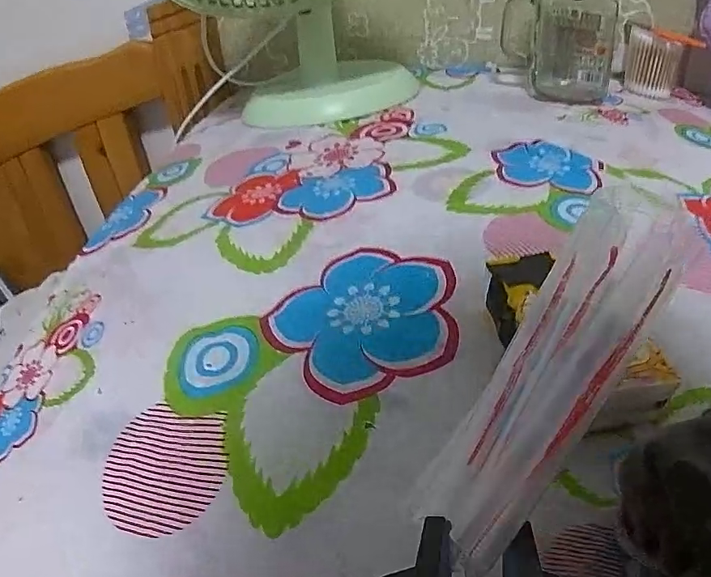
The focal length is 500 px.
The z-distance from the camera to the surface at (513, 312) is 16.8 cm.
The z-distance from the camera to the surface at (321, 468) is 15.7 cm.
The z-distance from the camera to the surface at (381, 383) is 18.2 cm.
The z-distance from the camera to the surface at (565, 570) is 11.5 cm.
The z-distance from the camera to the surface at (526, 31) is 50.2 cm.
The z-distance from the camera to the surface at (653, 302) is 9.7 cm.
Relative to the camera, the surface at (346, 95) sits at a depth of 42.1 cm.
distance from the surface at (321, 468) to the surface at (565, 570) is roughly 8.5 cm
